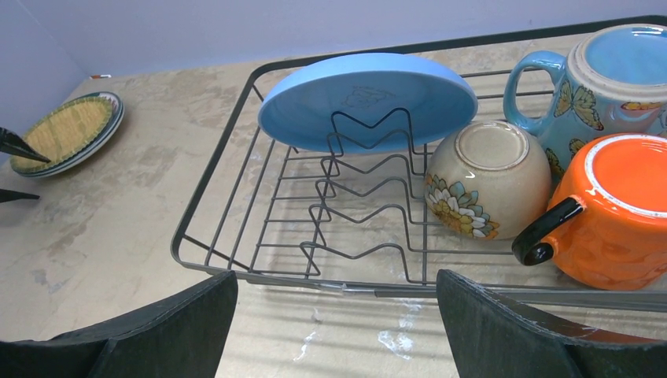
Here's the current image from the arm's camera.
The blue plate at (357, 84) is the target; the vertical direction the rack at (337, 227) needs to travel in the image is up.
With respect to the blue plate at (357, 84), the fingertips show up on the left side of the frame.
